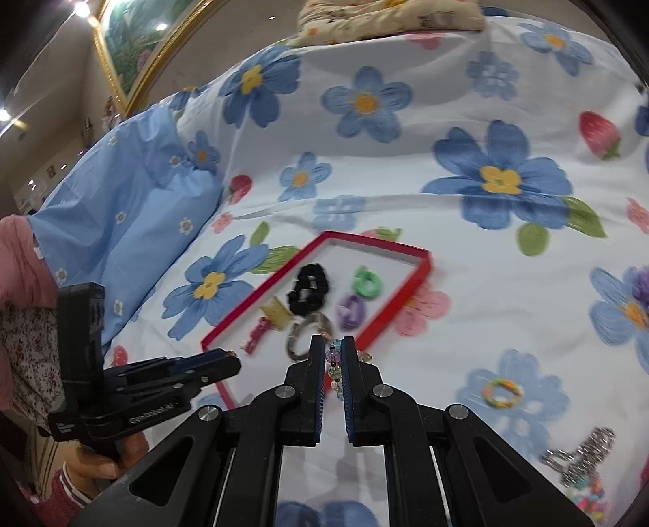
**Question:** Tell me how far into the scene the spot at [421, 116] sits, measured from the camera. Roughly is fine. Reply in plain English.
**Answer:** By my estimate, the spot at [421, 116] is 39 cm from the camera.

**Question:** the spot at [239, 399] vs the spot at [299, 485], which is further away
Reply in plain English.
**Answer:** For the spot at [239, 399] versus the spot at [299, 485], the deeper object is the spot at [239, 399].

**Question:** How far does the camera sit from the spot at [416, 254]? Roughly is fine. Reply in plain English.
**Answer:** From the lens, the spot at [416, 254] is about 30 cm away.

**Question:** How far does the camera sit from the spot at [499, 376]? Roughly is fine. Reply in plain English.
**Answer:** By my estimate, the spot at [499, 376] is 17 cm from the camera.

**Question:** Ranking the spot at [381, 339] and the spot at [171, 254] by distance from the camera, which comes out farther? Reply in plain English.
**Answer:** Between the spot at [381, 339] and the spot at [171, 254], the greater distance from the camera belongs to the spot at [171, 254].

